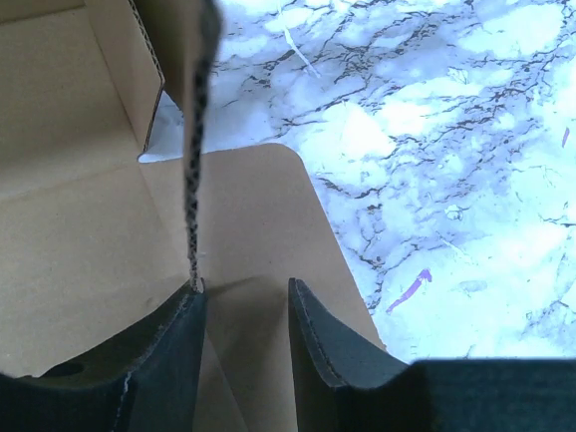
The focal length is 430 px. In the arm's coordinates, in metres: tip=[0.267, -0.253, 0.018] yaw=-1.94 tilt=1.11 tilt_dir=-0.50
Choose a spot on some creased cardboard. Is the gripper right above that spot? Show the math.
Creased cardboard: at (12, 223)
Going straight down, the gripper lands at: (242, 289)
Gap right in the picture ≈ -0.077 m
Gap up in the picture ≈ 0.019 m
Picture right, in the arm's axes = (cos(yaw), sin(yaw)) = (cos(-1.94), sin(-1.94)) = (-0.361, -0.933)
Picture up, in the arm's axes = (-sin(yaw), cos(yaw)) = (0.933, -0.361)
Move = gap right × picture right + gap up × picture up = -0.077 × (-0.361, -0.933) + 0.019 × (0.933, -0.361) = (0.046, 0.065) m
Goal = tip + move = (0.267, -0.253) + (0.046, 0.065) = (0.313, -0.188) m
Distance to move = √(0.046² + 0.065²) = 0.080 m
Lined up (within 0.02 m)? 0.080 ≥ 0.02, so no
